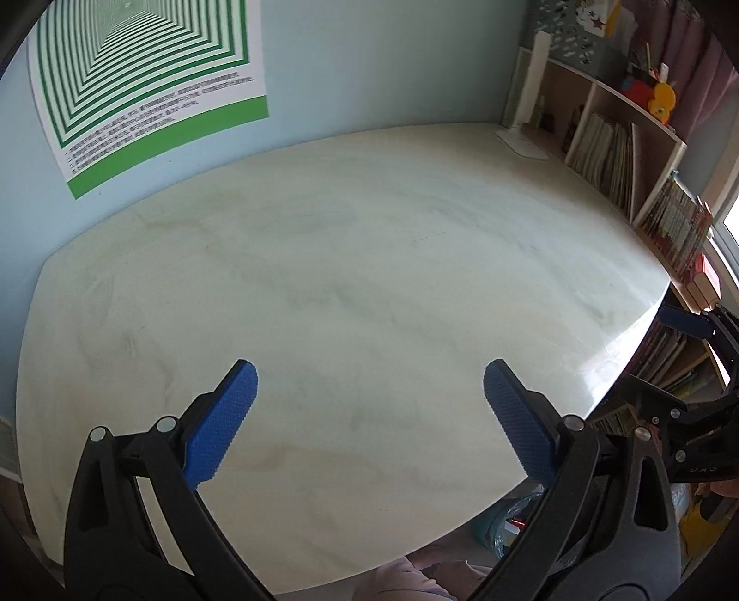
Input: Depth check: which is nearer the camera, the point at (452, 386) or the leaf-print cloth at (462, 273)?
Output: no leaf-print cloth visible
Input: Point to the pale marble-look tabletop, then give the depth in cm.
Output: (346, 277), 33.4 centimeters
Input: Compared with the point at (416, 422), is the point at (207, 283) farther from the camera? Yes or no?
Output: yes
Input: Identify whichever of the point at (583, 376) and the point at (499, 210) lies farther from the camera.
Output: the point at (499, 210)
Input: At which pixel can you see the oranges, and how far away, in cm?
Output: not found
